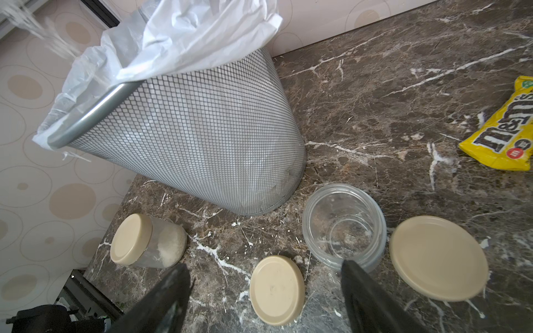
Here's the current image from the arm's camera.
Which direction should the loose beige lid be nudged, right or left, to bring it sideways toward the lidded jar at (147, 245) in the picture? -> left
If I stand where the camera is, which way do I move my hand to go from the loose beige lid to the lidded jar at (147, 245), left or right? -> left
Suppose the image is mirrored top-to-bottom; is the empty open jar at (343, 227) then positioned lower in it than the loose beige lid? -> yes
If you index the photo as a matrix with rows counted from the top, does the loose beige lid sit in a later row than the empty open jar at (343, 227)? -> yes
